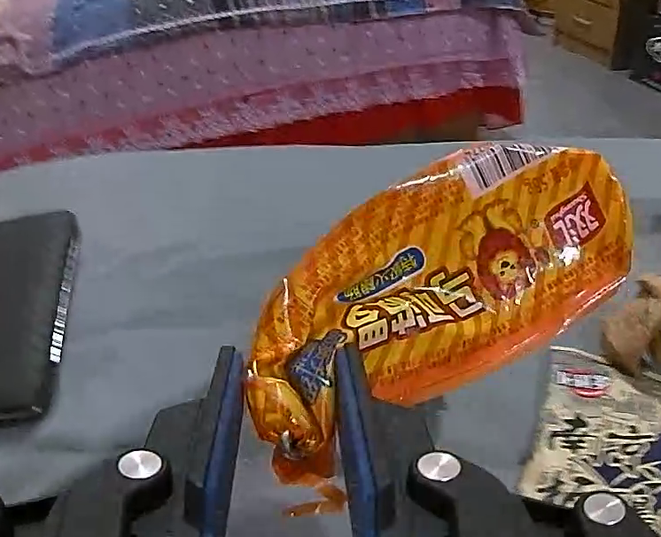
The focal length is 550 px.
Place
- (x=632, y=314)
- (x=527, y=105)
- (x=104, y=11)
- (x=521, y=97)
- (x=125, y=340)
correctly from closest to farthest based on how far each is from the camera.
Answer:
(x=632, y=314)
(x=125, y=340)
(x=104, y=11)
(x=521, y=97)
(x=527, y=105)

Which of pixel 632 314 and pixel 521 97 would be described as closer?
pixel 632 314

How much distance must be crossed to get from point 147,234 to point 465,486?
0.285m

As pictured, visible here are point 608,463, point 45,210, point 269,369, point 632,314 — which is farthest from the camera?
point 45,210

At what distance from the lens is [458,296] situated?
143mm

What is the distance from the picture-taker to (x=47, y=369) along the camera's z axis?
23.4cm

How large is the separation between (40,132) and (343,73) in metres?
0.611

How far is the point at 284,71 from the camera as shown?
1.020 meters

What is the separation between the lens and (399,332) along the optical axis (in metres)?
0.136

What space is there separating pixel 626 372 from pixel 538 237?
0.417 ft

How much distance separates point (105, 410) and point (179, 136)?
871 millimetres

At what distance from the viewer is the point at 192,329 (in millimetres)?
265

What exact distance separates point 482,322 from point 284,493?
0.363 ft

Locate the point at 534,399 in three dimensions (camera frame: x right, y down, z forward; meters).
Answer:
(0.093, 0.060, 0.231)

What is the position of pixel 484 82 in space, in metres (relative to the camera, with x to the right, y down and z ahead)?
(0.363, -0.424, 1.188)

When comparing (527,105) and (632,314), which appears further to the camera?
(527,105)

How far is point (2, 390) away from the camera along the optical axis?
8.66 inches

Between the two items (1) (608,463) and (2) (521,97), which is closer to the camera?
(1) (608,463)

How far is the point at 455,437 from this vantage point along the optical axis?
8.67 inches

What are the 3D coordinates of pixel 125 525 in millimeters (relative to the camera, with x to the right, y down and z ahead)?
(-26, 35, 63)

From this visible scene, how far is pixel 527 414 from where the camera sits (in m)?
0.226

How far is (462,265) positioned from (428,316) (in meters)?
0.018

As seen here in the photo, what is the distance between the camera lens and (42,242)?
29.8cm
